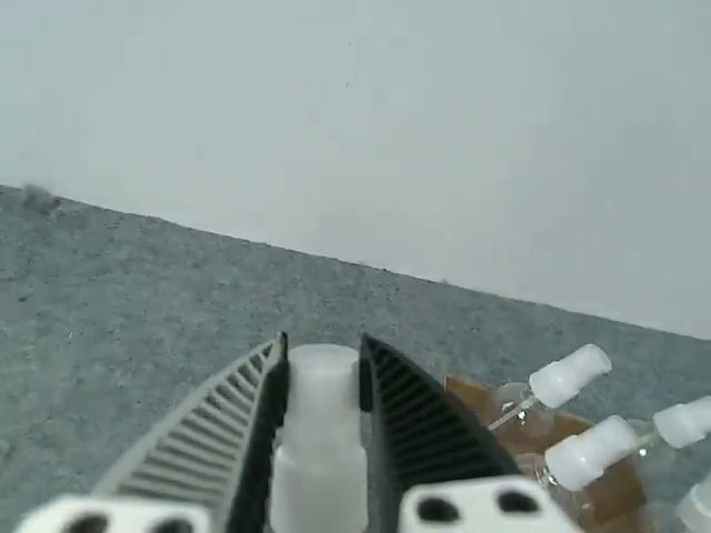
Taking the surface at (281,56) as the reference, the surface at (599,157) is farther away by 59 mm.
In camera coordinates, the surface at (80,144) has a depth of 432 mm.
The z-distance from the camera to the surface at (141,488) is 77 mm.
In camera coordinates, the surface at (299,102) has a depth of 411 mm.
Relative to the camera, the surface at (321,187) sits at a depth of 459 mm.
